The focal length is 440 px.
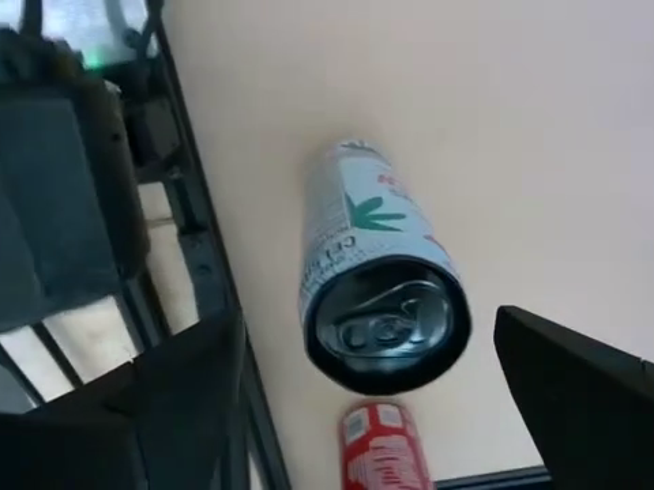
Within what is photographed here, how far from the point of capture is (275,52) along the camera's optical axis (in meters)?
0.26

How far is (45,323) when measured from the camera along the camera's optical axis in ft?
1.01

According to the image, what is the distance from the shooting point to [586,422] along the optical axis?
7.4cm

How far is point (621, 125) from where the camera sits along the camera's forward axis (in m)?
0.30

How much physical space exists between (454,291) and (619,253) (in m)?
0.26

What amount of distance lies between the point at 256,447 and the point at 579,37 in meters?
0.37

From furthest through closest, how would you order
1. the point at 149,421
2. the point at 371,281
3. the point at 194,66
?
the point at 194,66, the point at 371,281, the point at 149,421

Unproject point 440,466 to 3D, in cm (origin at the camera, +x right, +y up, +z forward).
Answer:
(10.7, -20.9, 41.1)

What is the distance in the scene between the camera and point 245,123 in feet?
0.89

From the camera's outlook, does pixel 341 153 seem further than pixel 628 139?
No

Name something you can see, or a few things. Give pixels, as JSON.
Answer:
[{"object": "green leaf", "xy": [369, 214]}]

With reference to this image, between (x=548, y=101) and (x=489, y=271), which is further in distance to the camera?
(x=489, y=271)

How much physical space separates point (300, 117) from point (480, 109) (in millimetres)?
120

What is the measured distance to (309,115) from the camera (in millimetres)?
276

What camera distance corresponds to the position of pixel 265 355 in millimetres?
345

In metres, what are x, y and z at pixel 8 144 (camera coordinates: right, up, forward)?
(-0.090, 0.028, 0.124)

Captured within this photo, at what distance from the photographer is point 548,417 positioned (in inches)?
3.34

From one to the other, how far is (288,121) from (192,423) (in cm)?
22.5
